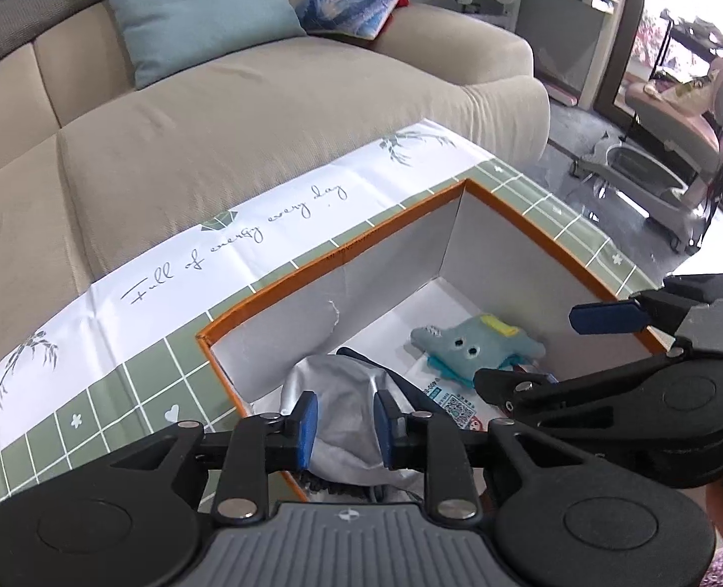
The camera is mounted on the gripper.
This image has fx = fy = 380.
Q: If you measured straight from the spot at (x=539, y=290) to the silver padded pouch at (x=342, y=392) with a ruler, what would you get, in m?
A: 0.157 m
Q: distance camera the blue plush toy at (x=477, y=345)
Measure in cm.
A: 25.9 cm
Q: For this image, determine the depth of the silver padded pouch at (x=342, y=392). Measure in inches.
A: 8.8 in
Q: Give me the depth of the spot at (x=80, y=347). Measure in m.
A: 0.288 m
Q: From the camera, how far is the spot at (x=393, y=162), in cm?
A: 45.3 cm
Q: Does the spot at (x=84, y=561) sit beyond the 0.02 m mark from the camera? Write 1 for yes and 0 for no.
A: 1
